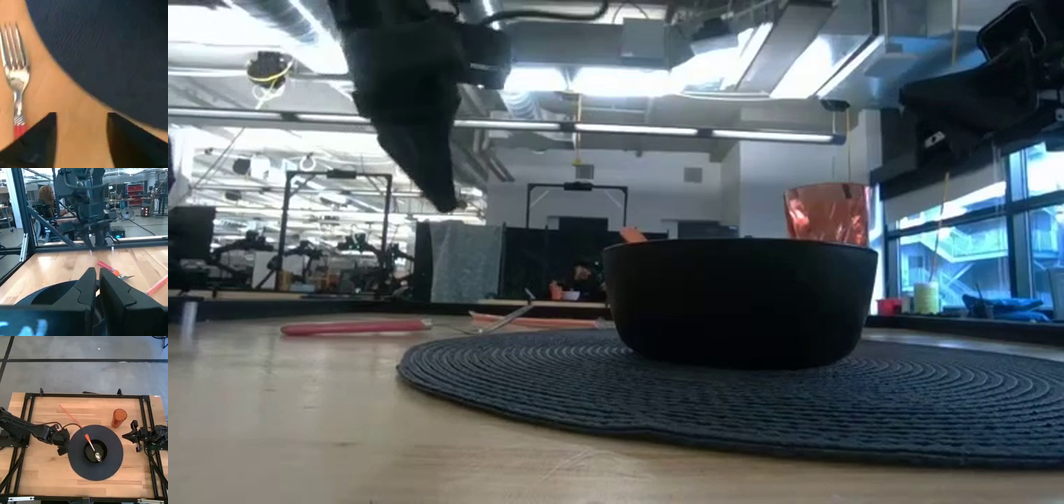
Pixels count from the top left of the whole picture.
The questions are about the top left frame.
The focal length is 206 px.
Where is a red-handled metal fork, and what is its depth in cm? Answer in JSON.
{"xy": [15, 74], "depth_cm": 21.1}
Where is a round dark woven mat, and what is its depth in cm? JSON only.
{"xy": [156, 39], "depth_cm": 19.7}
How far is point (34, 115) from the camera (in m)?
0.20
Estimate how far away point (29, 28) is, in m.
0.22
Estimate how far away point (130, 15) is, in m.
0.20
